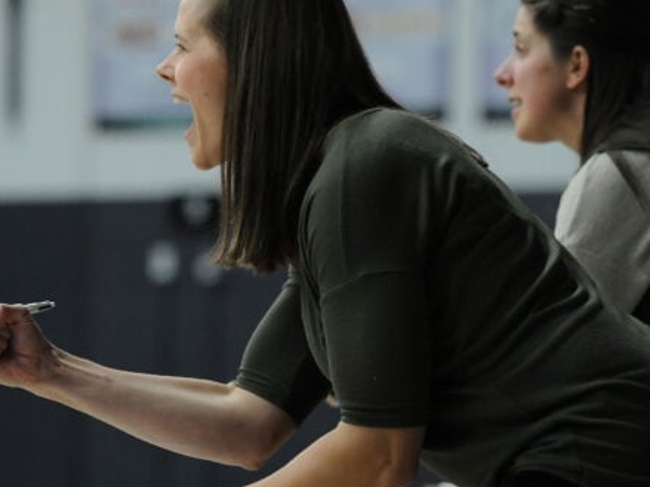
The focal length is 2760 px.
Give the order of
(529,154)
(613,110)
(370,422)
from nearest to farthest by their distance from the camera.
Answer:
(370,422) < (613,110) < (529,154)

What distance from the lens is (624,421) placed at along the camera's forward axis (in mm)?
2716

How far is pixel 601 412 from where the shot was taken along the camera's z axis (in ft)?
8.90

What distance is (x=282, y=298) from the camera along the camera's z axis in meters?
3.68

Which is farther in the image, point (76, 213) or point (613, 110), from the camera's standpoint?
point (76, 213)

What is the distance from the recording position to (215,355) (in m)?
9.17

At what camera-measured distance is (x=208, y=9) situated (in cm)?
308

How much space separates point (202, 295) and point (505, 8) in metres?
1.48

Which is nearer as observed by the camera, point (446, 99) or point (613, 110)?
point (613, 110)

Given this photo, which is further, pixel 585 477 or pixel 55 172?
pixel 55 172

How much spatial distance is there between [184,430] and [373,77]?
2.33ft

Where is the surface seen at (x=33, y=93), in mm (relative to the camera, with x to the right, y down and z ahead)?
(-1039, -533, 9824)

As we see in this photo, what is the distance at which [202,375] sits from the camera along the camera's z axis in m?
9.22

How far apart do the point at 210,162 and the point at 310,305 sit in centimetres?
32

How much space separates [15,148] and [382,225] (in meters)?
7.26

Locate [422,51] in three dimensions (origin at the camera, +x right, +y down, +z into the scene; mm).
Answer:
(314, -618, 8850)

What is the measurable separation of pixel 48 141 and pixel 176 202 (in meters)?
0.67

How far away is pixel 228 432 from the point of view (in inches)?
141

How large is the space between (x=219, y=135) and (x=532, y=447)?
60 centimetres

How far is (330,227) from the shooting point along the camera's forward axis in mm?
2699

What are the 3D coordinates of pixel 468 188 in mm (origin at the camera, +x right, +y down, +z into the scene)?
(145, -55, 2773)

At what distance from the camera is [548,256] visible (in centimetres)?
283

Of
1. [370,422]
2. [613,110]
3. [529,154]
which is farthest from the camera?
[529,154]
